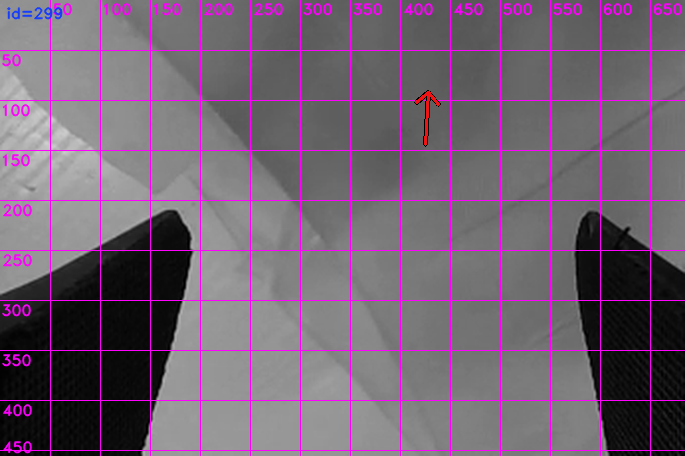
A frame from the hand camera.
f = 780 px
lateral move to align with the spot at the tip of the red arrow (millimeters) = 12 right
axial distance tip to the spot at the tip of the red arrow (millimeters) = 81
